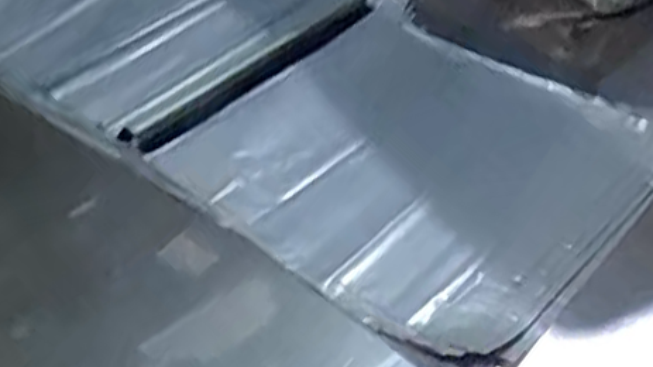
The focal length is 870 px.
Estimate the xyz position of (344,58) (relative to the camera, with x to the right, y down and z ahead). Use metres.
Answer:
(0.020, -0.138, 0.968)

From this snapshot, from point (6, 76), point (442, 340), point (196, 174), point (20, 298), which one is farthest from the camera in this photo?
point (6, 76)

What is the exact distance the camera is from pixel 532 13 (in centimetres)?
107.2

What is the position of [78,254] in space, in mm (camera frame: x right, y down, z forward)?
(-225, 65, 797)

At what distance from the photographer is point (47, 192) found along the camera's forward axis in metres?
0.83

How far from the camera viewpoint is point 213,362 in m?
0.70

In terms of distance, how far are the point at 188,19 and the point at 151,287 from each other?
0.41 metres

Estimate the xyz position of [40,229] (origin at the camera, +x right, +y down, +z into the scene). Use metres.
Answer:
(-0.262, 0.042, 0.805)

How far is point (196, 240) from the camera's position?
2.568 feet

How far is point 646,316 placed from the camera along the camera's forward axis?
67.8cm

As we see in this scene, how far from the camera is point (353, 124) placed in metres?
0.90

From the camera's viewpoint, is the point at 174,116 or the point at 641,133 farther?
the point at 174,116

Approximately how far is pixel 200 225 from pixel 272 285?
9.6 centimetres

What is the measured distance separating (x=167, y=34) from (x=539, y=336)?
1.896 feet

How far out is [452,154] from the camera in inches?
33.28

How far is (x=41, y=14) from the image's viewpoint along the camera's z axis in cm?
113.5

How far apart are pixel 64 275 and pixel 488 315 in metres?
0.37

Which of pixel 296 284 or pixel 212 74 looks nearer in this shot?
pixel 296 284

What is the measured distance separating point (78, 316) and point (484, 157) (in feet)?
1.31

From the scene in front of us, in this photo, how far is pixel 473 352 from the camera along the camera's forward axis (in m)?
0.67

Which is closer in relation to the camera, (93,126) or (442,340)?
(442,340)

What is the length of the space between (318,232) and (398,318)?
0.12 m

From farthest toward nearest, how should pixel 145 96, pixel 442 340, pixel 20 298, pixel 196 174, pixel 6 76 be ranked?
pixel 6 76, pixel 145 96, pixel 196 174, pixel 20 298, pixel 442 340
